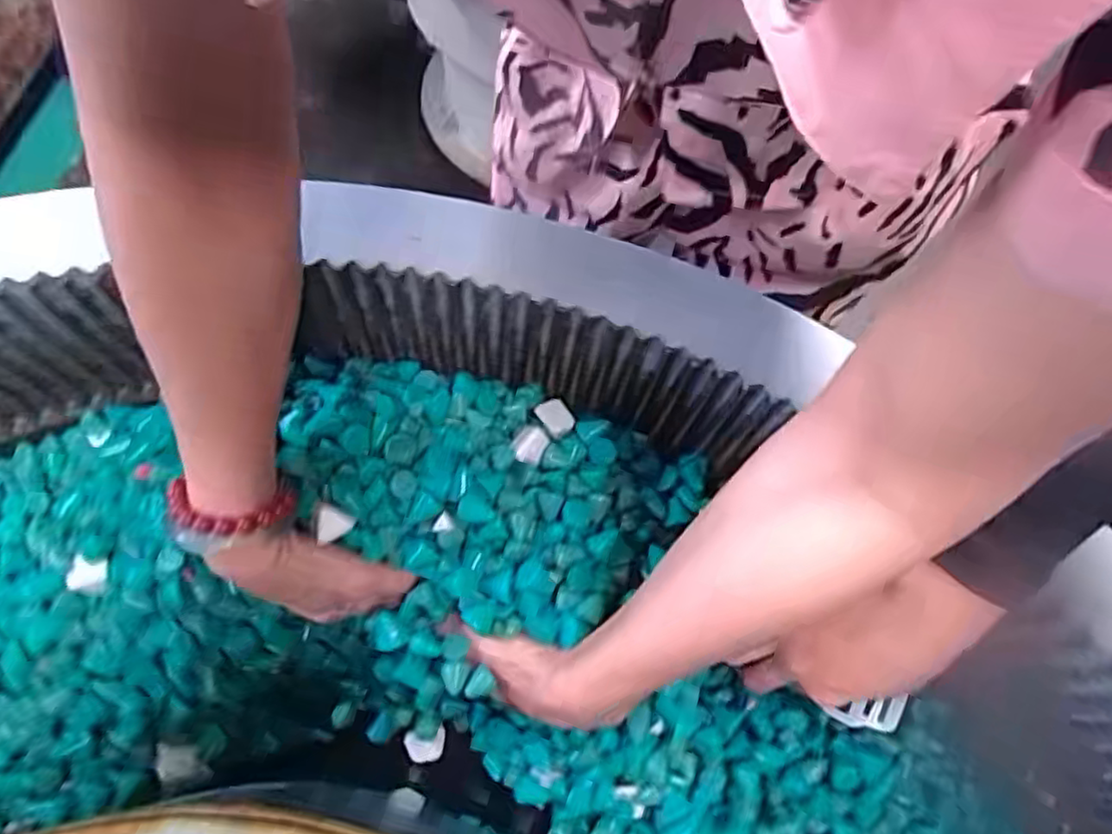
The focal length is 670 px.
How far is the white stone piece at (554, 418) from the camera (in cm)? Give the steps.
Endpoints: (543, 401), (567, 432)
Real size: about 2.6 cm
Size in pixels = sqrt((567 - 543)^2 + (432 - 401)^2) = 39 px
Depth = focal length * real size / size in pixels = 670 * 2.6 / 39 = 44.7 cm
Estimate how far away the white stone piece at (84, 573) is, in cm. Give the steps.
Endpoints: (66, 575), (107, 574)
Real size: about 2.6 cm
Size in pixels = sqrt((107 - 66)^2 + (575 - 574)^2) = 41 px
Depth = focal length * real size / size in pixels = 670 * 2.6 / 41 = 42.5 cm
